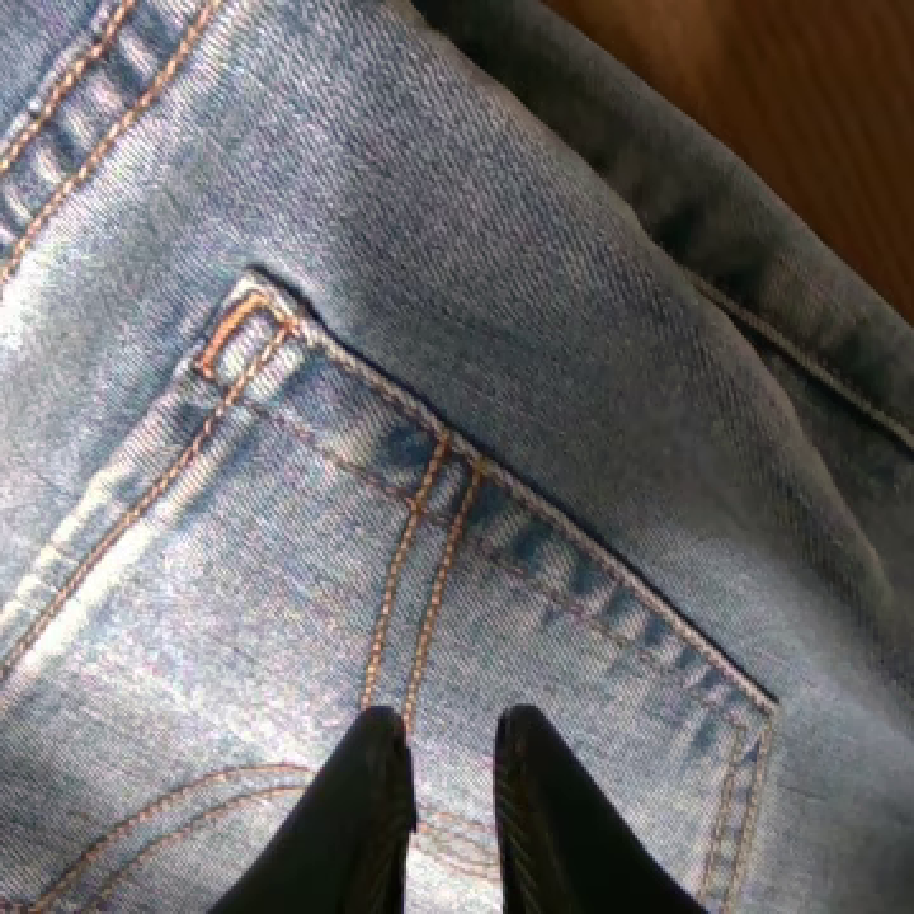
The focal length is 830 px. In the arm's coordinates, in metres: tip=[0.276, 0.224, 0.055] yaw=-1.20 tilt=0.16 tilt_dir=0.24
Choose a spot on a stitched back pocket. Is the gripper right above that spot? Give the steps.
Stitched back pocket: at (394, 559)
Going straight down, the gripper lands at: (443, 633)
Error right in the picture ≈ -0.007 m
Error up in the picture ≈ 0.013 m
Picture right, in the arm's axes = (cos(yaw), sin(yaw)) = (cos(-1.20), sin(-1.20)) = (0.362, -0.932)
Picture up, in the arm's axes = (-sin(yaw), cos(yaw)) = (0.932, 0.362)
Move = error right * picture right + error up * picture up = -0.007 * (0.362, -0.932) + 0.013 * (0.932, 0.362) = (0.010, 0.011) m
Goal = tip + move = (0.276, 0.224) + (0.010, 0.011) = (0.286, 0.235) m
Length of the move = sqrt(0.010^2 + 0.011^2) = 0.015 m
Lined up (within 0.02 m)? 0.015 < 0.02, so yes
